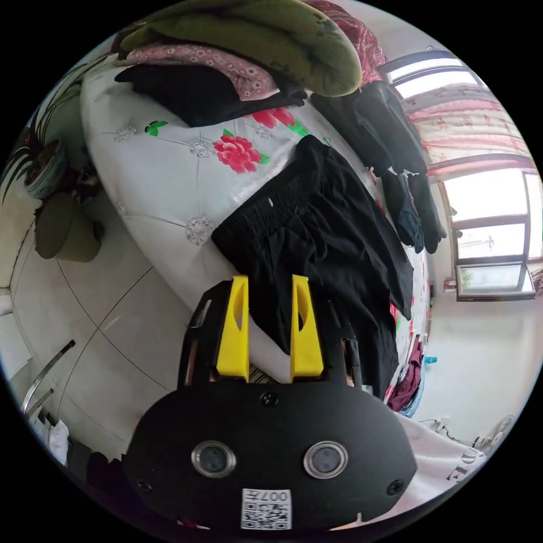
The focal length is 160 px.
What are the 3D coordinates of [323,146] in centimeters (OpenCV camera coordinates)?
(10.1, -25.7, 24.6)

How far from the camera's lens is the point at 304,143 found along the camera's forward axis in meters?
0.234

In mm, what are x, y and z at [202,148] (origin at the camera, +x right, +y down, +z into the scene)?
(-88, -158, 147)

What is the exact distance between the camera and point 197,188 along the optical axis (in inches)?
5.74

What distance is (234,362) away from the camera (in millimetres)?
63

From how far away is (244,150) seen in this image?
0.184 m

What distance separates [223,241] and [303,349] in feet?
0.425

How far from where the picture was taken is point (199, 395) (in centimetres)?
4.5

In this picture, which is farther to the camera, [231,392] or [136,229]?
[136,229]

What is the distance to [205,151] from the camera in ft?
0.493

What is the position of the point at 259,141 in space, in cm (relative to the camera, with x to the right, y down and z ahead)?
(-2.1, -21.4, 19.8)

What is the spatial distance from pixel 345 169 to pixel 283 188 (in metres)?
0.165

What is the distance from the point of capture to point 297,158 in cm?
23.0

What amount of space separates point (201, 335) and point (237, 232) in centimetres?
12.1

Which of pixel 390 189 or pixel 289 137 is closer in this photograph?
pixel 289 137

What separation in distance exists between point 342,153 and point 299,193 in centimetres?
28.7

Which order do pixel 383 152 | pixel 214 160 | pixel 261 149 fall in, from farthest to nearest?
pixel 383 152 → pixel 261 149 → pixel 214 160

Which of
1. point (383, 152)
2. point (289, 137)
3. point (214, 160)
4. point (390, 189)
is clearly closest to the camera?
point (214, 160)

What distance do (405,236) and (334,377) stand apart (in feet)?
2.474

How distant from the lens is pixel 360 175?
387 mm

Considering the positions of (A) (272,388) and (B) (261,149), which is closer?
(A) (272,388)

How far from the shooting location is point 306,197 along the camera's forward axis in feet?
0.768
